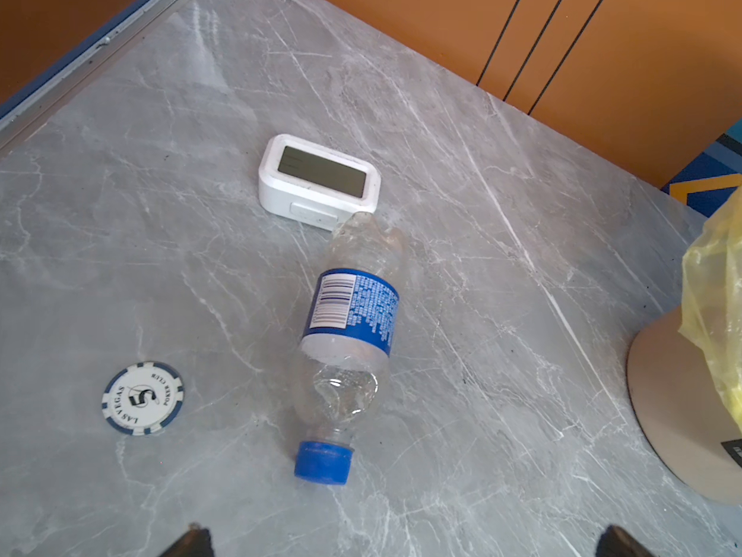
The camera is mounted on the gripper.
Measured along its longest side, the white timer at x=320, y=180 is about 8.7 cm.
To grasp the white timer at x=320, y=180, the gripper must open about 5.9 cm.
Measured across, the poker chip at x=143, y=397 comes to 4.1 cm.
Comparing the poker chip at x=143, y=397 and the white timer at x=320, y=180, the smaller distance from the camera belongs to the poker chip.
